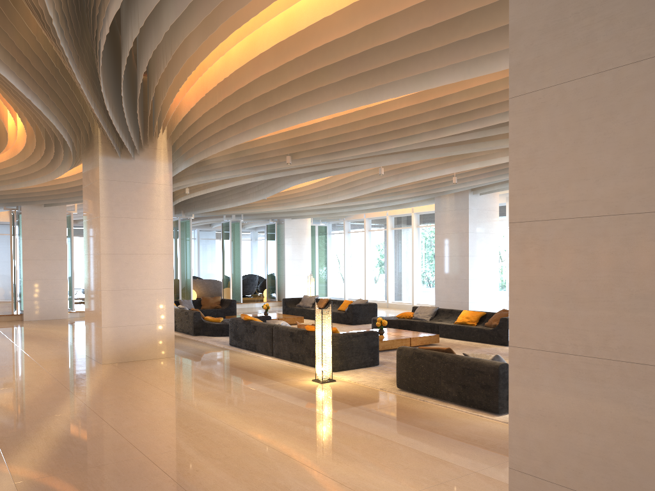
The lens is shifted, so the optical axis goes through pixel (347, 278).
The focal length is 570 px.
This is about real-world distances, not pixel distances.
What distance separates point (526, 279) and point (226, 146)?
23.1 ft

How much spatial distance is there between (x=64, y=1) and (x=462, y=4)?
126 inches

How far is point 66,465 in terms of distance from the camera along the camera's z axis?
475cm

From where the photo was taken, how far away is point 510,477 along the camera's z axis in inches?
114

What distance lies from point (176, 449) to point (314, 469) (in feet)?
4.55

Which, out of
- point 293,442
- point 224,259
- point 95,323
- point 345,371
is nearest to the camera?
point 293,442

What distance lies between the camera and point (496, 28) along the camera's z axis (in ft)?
16.8

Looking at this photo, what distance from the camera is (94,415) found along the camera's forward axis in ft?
20.8

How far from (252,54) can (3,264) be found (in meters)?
21.9

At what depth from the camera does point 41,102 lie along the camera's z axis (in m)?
6.71

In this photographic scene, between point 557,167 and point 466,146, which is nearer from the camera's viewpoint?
point 557,167

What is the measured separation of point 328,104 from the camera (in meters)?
6.95

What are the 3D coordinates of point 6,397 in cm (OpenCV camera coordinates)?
(-433, 152, 721)

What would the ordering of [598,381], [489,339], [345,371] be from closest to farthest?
[598,381]
[345,371]
[489,339]

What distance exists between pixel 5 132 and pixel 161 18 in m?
7.44

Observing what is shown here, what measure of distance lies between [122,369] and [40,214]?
10774 mm

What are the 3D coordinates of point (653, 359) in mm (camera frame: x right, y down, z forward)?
(1248, 332, 2312)

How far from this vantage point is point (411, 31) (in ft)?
16.7

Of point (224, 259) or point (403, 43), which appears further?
point (224, 259)

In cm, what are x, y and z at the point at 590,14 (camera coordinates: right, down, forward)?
(107, -116, 250)

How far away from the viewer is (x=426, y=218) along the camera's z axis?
20.1m

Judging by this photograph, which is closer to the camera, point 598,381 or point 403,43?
point 598,381

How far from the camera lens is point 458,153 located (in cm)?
950
